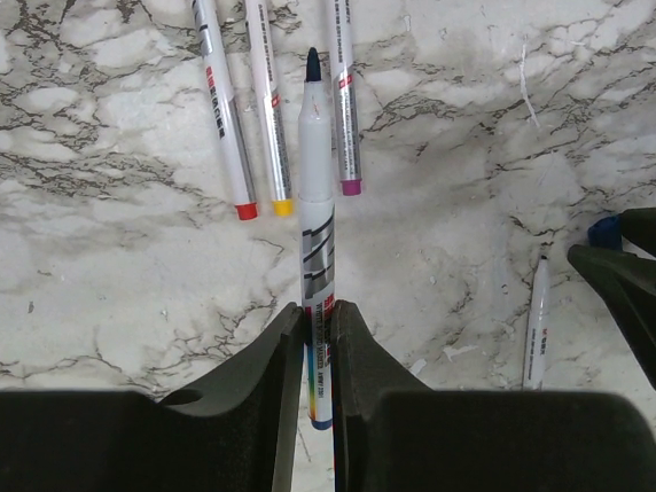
The surface at (x=524, y=52) vs the surface at (x=406, y=413): is the first one nearer the camera? no
If you stretched a string from the surface at (x=95, y=237) straight to the surface at (x=314, y=485), how long would it be? approx 182 millimetres
Which has more distance from the camera: the surface at (x=314, y=485) or the surface at (x=95, y=237)? The farther one is the surface at (x=314, y=485).
Need to know the nearer one: the surface at (x=184, y=208) or the surface at (x=392, y=401). The surface at (x=392, y=401), I think.
Camera-to-surface at (x=438, y=182) range? 222 millimetres.
